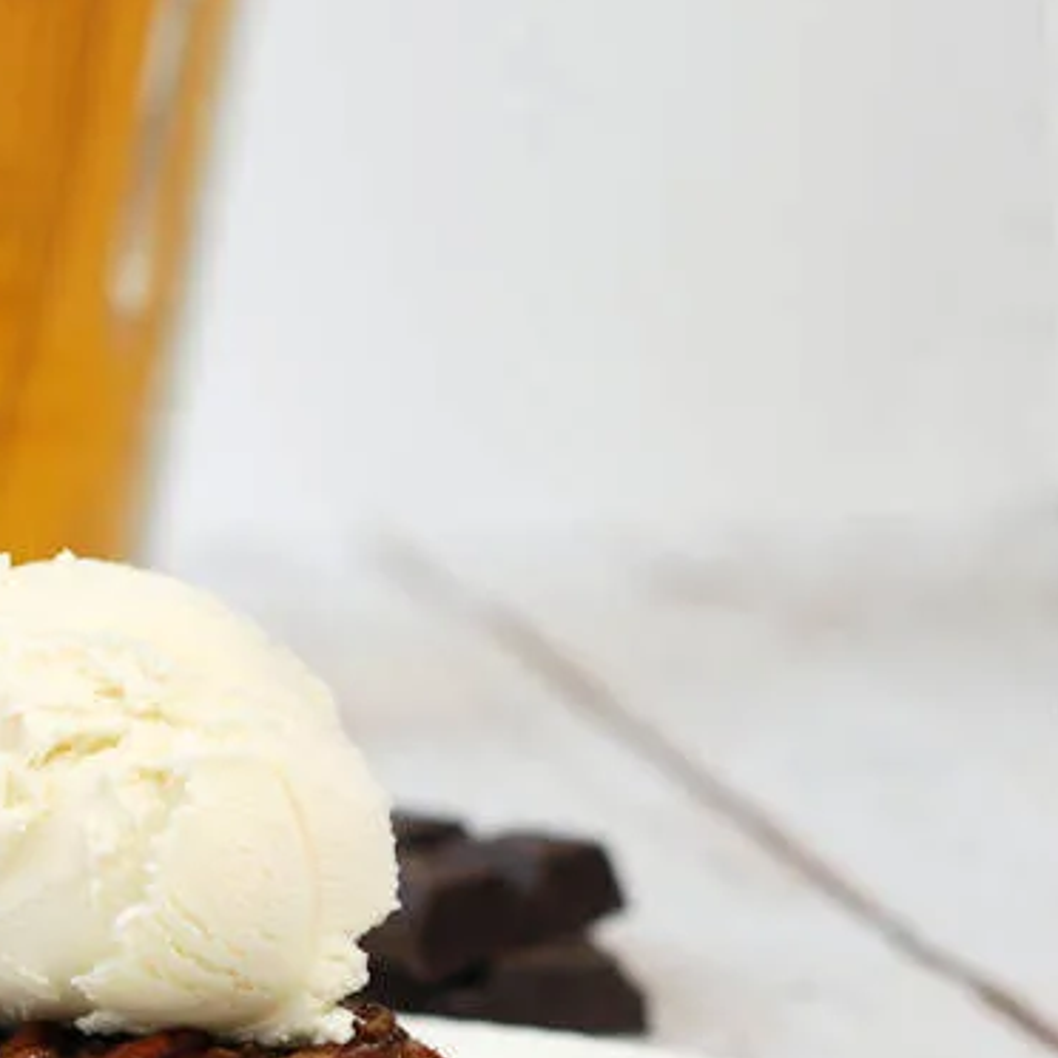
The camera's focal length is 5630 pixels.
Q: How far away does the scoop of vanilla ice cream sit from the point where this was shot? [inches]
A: 21.6
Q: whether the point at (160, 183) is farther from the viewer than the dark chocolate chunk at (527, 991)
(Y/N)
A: Y
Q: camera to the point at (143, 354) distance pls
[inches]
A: 34.9
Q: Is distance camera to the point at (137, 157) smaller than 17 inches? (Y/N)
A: N
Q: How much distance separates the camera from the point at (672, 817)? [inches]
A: 32.6
